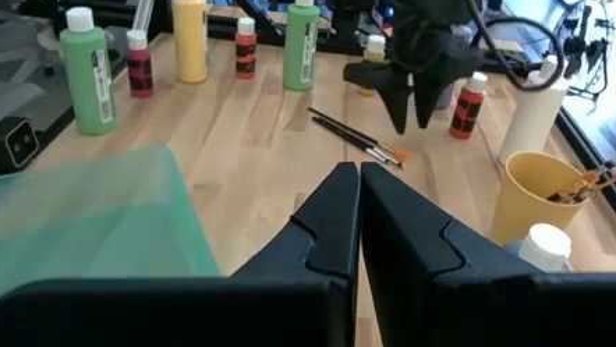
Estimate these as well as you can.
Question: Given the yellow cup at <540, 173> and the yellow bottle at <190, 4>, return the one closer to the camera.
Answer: the yellow cup

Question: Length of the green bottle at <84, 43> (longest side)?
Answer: about 16.4 centimeters

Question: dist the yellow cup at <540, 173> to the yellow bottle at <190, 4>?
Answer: about 51.4 centimeters

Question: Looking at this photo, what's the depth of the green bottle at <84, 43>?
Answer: about 53.3 centimeters

